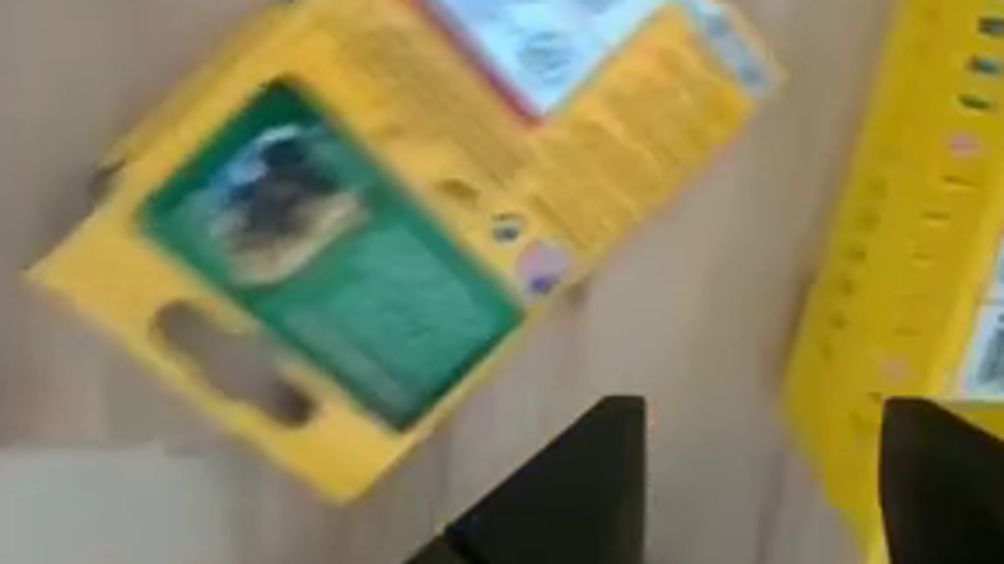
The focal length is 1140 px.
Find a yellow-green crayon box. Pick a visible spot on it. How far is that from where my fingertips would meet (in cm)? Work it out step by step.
Where the fingertips would meet: pixel (769, 442), depth ≈ 10.9 cm
Yellow-green crayon box: pixel (390, 176), depth ≈ 18.9 cm
Ahead = object depth - fingertip depth = 18.9 - 10.9 = 8.0 cm
Right of the fingertips ≈ -5.5 cm
Down from the fingertips ≈ -3.0 cm
Straight-line distance = sqrt(ahead^2 + right^2 + down^2) = sqrt(8.0^2 + (-5.5)^2 + (-3.0)^2) = 10.2 cm
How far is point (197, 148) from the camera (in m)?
0.174
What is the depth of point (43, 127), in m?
0.174
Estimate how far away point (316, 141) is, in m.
0.182
